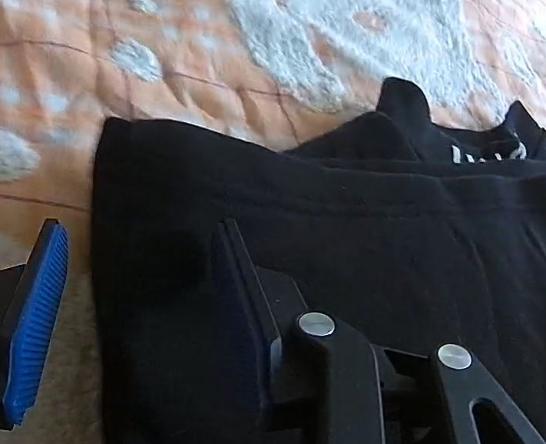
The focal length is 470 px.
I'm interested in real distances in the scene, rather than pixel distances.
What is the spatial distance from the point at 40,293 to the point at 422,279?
13.2 centimetres

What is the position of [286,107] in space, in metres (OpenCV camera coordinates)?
(0.007, -0.054, 0.222)

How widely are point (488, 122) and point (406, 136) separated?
0.133 metres

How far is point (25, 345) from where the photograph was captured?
0.073 meters

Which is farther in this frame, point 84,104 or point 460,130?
point 460,130

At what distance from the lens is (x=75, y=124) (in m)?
0.167

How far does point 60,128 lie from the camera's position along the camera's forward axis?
0.163 meters

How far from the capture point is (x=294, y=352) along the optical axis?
8.0 centimetres

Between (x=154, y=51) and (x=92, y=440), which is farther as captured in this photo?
(x=154, y=51)

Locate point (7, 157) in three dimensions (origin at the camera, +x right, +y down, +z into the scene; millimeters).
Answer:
(-94, -21, 148)

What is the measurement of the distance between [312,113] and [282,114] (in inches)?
0.69

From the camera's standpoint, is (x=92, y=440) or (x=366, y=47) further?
(x=366, y=47)

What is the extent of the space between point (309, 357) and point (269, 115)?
0.155 m

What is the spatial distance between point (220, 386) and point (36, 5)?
18.4 centimetres

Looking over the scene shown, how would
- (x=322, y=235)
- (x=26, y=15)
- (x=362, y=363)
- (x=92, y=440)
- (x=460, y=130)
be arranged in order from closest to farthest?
(x=362, y=363), (x=92, y=440), (x=322, y=235), (x=26, y=15), (x=460, y=130)

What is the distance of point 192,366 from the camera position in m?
0.131

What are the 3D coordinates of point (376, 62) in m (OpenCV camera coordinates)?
(0.066, -0.091, 0.271)

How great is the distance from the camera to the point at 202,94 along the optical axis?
0.668 ft

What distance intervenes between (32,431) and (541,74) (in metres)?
0.476

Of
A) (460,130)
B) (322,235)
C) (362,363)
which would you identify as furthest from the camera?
(460,130)

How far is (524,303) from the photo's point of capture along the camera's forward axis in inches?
7.65

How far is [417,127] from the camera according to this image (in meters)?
0.221

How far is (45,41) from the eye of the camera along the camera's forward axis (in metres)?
0.177
